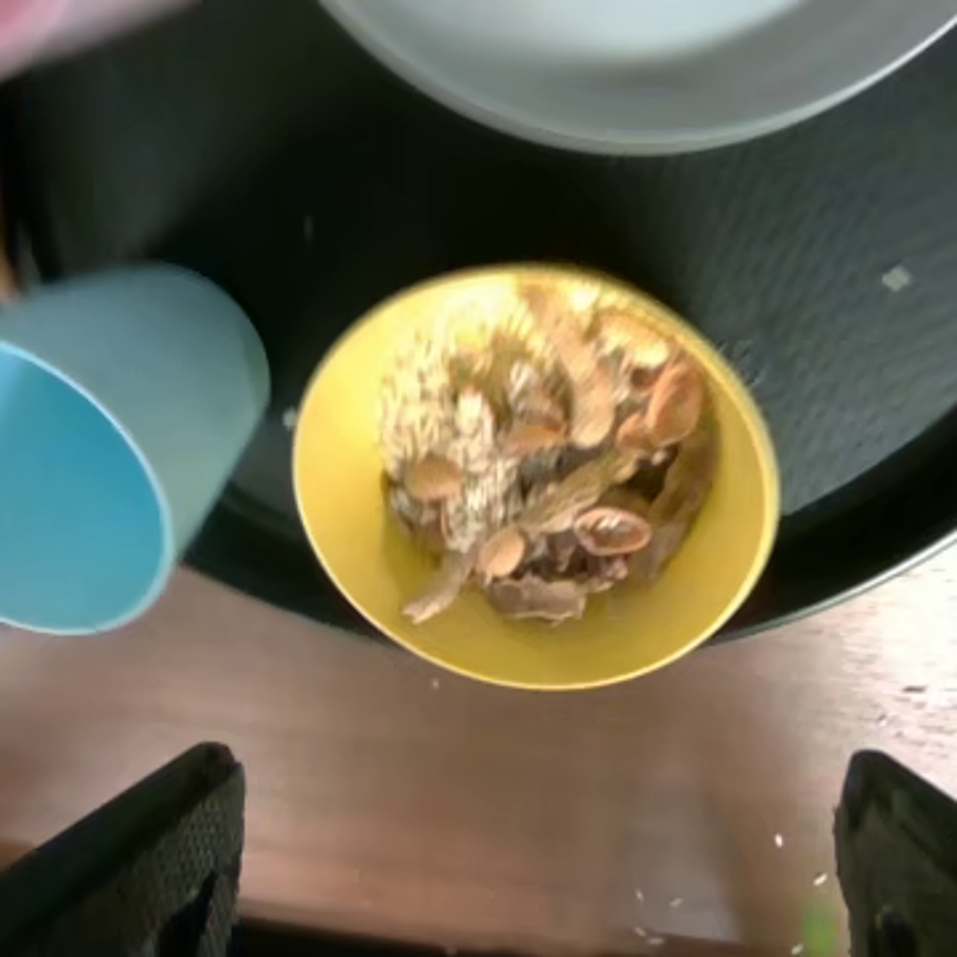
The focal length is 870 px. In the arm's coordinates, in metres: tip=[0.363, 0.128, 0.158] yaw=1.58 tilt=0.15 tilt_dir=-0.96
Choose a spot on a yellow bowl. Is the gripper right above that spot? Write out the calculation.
Yellow bowl: pixel (583, 647)
Spot straight below the gripper: (607, 334)
Gap right in the picture ≈ -0.002 m
Gap up in the picture ≈ -0.086 m
Picture right, in the arm's axes = (cos(yaw), sin(yaw)) = (cos(1.58), sin(1.58)) = (-0.009, 1.000)
Picture up, in the arm's axes = (-sin(yaw), cos(yaw)) = (-1.000, -0.009)
Move = gap right × picture right + gap up × picture up = -0.002 × (-0.009, 1.000) + (-0.086) × (-1.000, -0.009) = (0.086, -0.001) m
Target = tip + move = (0.363, 0.128) + (0.086, -0.001) = (0.449, 0.127) m
Distance to move = √(0.086² + (-0.001)²) = 0.086 m
Lined up (within 0.02 m)? 0.086 ≥ 0.02, so no
